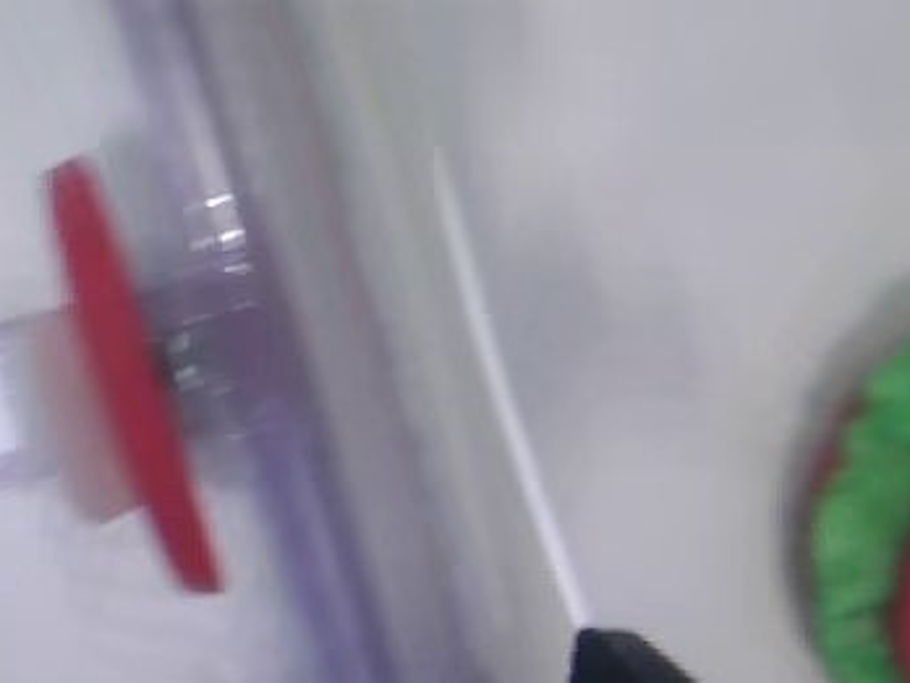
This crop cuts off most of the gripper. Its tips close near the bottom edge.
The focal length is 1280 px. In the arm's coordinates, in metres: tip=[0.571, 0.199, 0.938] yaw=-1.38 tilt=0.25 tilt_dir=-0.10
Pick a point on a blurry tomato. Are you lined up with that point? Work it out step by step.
Blurry tomato: pixel (134, 378)
Going straight down, the gripper lands at: (216, 413)
Error right in the image ≈ -0.015 m
Error up in the image ≈ 0.018 m
Image right, in the arm's axes = (cos(yaw), sin(yaw)) = (cos(-1.38), sin(-1.38)) = (0.190, -0.982)
Image up, in the arm's axes = (-sin(yaw), cos(yaw)) = (0.982, 0.190)
Move = error right * image right + error up * image up = -0.015 * (0.190, -0.982) + 0.018 * (0.982, 0.190) = (0.015, 0.018) m
Goal = tip + move = (0.571, 0.199) + (0.015, 0.018) = (0.586, 0.217) m
Distance to move = sqrt(0.015^2 + 0.018^2) = 0.023 m
Lined up (within 0.02 m)? 0.023 >= 0.02, so no
